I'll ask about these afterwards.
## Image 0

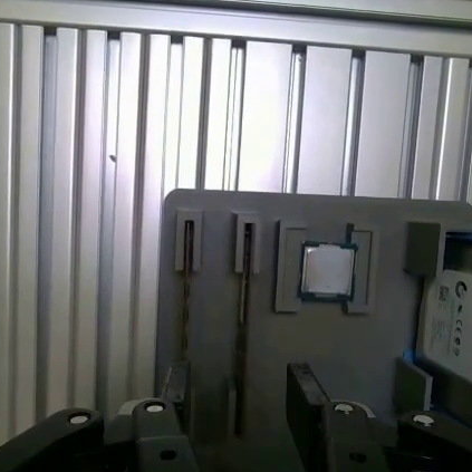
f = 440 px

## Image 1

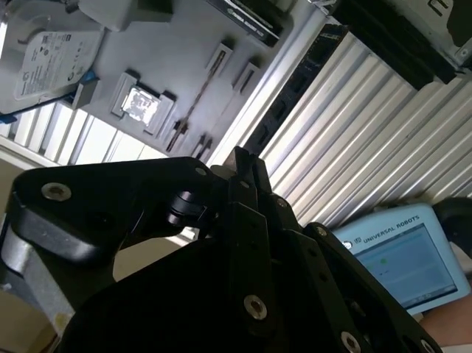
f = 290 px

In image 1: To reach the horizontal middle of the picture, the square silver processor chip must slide right.
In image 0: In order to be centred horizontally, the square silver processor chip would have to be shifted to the left.
